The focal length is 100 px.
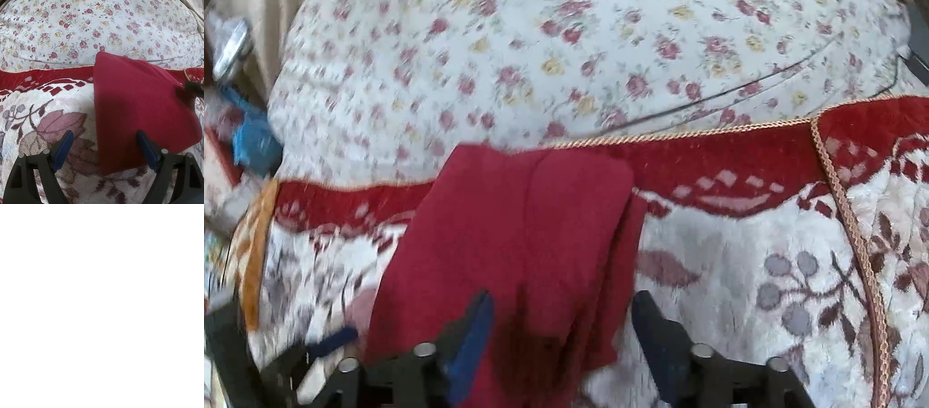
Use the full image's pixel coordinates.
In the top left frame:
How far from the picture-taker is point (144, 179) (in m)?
0.10

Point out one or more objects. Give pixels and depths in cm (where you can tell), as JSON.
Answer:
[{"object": "folded dark red garment", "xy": [138, 101]}, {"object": "plush flowered blanket", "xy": [28, 118], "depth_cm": 15.1}, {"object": "white rose-print sheet", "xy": [83, 31], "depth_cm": 26.5}]

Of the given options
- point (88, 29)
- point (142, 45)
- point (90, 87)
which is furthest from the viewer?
point (142, 45)

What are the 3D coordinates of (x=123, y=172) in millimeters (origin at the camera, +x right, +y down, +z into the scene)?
(30, 99, 108)

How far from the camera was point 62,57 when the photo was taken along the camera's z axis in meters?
0.29

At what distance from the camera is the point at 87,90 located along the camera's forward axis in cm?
21.6

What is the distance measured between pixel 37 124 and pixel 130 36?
390mm

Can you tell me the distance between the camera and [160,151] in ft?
0.21

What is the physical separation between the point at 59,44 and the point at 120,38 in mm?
219

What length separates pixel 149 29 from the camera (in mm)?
292

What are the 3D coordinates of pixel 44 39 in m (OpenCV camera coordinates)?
(-0.213, -0.231, 0.250)

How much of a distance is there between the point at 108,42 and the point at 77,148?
0.33 metres

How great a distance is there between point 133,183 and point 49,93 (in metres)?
0.24

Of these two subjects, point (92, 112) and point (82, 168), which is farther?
point (92, 112)

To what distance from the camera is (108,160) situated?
101mm

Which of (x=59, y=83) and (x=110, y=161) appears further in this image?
(x=59, y=83)

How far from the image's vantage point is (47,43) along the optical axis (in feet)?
0.85

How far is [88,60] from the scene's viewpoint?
1.039 feet
